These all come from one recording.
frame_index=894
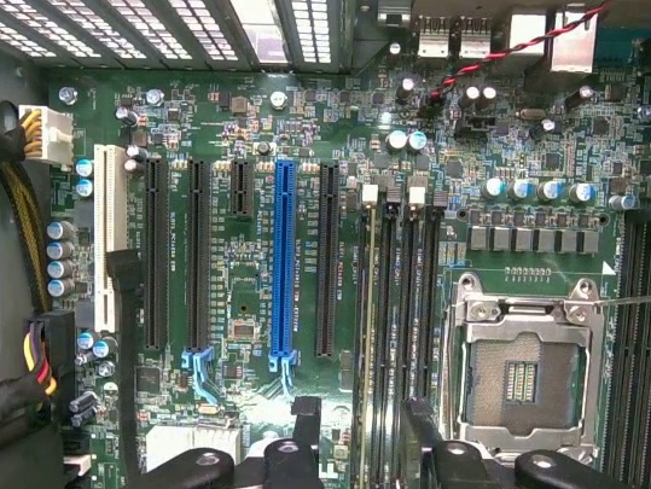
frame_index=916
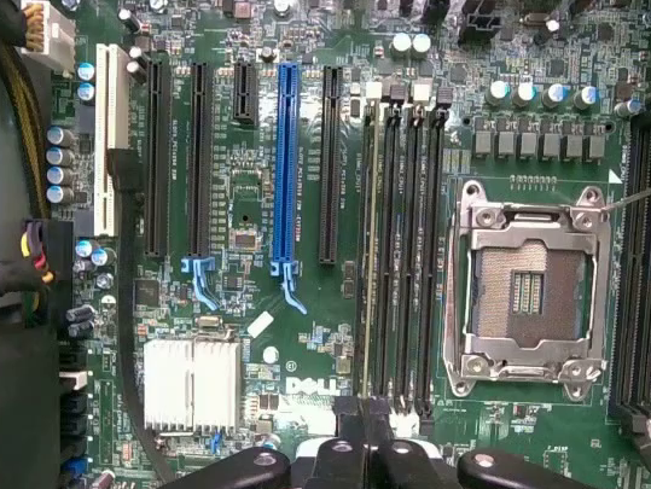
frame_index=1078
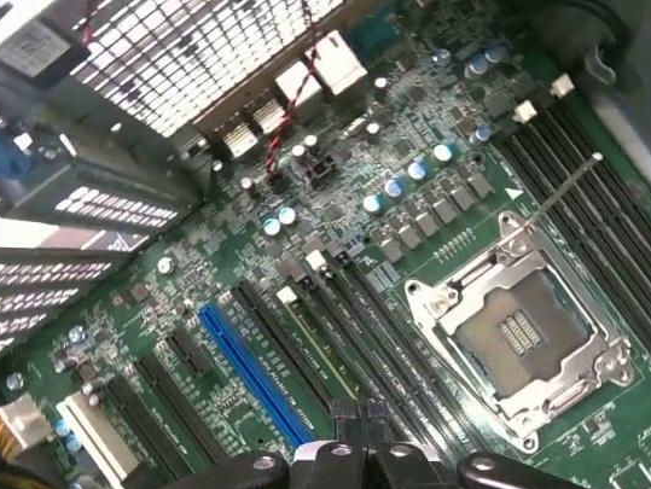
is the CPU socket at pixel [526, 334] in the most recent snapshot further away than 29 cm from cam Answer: no
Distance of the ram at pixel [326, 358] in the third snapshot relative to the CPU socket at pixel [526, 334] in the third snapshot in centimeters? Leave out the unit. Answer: 9.9
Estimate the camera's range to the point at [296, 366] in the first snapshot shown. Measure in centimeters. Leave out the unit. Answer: 23.3
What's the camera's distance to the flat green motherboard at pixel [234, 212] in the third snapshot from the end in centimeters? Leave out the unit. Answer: 22.4
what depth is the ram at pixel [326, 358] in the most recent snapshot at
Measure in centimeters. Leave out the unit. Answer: 23.5
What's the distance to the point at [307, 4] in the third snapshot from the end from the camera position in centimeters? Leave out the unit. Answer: 15.9
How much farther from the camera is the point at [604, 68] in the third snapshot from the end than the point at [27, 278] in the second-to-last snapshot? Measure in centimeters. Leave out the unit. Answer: 4.6
